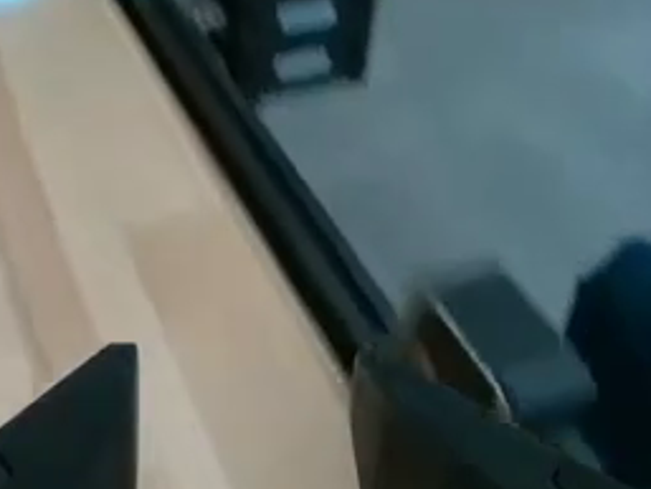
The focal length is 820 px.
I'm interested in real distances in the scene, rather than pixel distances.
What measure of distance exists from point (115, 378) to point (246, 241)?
22.7 centimetres

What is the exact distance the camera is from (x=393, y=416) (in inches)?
3.61

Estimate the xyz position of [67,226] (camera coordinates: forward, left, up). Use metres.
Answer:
(0.310, 0.102, 0.007)

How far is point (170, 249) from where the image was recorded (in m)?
0.308

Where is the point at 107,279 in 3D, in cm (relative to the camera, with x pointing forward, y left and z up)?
(29.3, 8.0, -1.3)

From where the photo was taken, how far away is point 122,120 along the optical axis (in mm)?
364

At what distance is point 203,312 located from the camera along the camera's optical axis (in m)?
0.289

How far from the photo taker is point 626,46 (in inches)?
66.38

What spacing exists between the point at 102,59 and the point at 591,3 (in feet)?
5.219

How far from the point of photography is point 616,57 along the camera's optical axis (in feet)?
5.413

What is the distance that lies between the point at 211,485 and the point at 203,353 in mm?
49

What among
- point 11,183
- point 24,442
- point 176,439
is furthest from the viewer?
point 11,183

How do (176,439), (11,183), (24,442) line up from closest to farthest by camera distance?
(24,442)
(176,439)
(11,183)

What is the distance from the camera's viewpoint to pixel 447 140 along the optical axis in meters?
1.429

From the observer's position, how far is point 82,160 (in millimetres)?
340

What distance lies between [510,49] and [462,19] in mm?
131

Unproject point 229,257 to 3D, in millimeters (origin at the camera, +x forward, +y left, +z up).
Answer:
(310, 37, -5)

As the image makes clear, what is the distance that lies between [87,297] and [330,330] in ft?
0.284

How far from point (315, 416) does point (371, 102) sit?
1262 millimetres

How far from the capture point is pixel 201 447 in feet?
0.821

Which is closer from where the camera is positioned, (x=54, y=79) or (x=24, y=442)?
(x=24, y=442)

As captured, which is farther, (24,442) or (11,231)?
(11,231)
